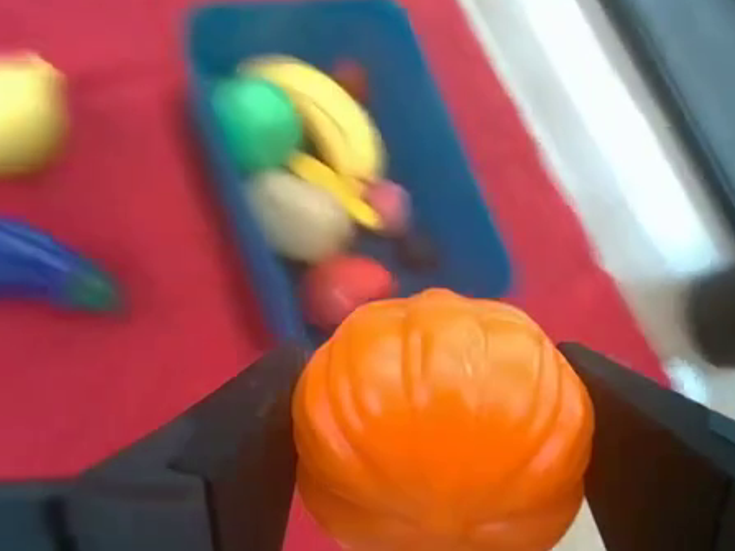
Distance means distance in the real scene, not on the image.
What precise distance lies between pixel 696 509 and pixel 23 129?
0.29 metres

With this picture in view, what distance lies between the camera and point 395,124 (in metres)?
0.34

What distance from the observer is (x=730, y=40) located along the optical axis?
2002mm

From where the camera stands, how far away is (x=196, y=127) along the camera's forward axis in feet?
1.02

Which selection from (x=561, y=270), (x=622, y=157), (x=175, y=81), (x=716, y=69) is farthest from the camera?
(x=716, y=69)

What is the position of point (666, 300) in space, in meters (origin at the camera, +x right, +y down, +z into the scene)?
(0.245, 0.020, 0.422)

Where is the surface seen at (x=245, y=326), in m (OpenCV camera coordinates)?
(-0.066, 0.028, 0.292)

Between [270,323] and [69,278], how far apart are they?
9.9cm

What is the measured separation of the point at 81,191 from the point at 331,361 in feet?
0.80

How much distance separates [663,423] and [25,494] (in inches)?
2.67

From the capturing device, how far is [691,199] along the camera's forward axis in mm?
469

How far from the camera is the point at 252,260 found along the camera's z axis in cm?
28.1

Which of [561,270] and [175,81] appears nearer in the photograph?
[175,81]

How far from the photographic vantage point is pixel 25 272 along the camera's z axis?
0.24 m

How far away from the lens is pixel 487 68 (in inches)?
16.00

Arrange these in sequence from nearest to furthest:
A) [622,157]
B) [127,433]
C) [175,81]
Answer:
[127,433] < [175,81] < [622,157]

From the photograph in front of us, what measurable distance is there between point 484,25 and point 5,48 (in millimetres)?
320

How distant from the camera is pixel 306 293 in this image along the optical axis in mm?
287

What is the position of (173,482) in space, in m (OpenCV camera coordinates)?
(-0.019, 0.021, 0.053)

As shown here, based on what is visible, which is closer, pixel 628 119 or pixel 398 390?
pixel 398 390

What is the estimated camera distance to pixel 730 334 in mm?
383

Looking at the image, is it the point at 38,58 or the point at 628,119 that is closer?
the point at 38,58

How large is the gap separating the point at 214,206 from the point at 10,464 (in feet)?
0.51
